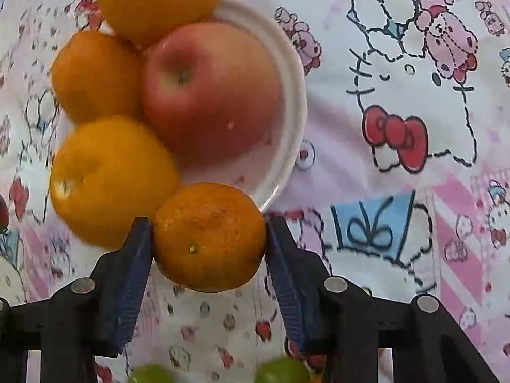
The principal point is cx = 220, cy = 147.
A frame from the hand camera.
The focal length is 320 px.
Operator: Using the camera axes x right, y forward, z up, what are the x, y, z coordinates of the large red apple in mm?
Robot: (1, 157, 25)
